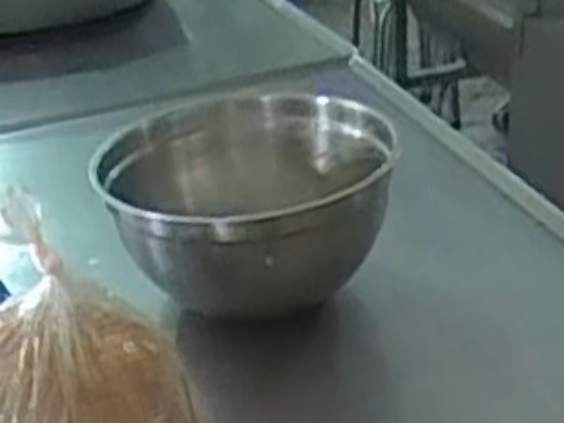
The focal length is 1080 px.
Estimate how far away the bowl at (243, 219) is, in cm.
117.4
